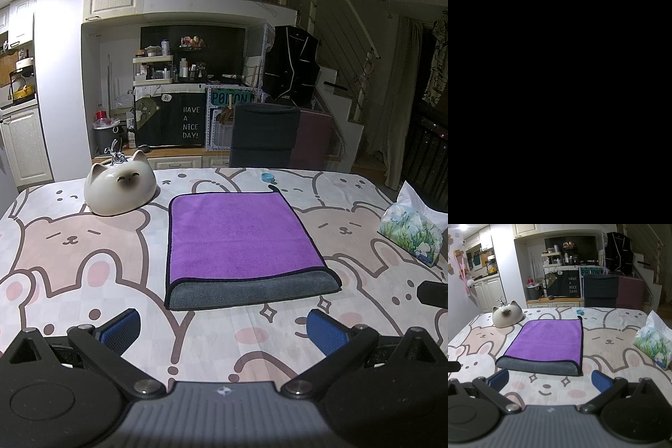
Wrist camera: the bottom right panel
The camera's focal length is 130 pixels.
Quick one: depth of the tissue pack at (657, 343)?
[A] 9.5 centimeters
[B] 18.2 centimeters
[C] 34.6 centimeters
[C] 34.6 centimeters
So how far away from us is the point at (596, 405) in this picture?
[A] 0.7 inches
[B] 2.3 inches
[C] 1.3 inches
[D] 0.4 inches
[B] 2.3 inches
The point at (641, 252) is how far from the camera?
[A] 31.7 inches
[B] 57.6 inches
[B] 57.6 inches
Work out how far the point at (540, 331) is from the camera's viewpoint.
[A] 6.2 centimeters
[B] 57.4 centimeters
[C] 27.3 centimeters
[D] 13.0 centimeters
[B] 57.4 centimeters
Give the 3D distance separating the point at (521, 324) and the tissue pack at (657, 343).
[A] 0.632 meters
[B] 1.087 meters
[A] 0.632 meters
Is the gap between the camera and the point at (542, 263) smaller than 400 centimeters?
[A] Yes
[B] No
[A] Yes
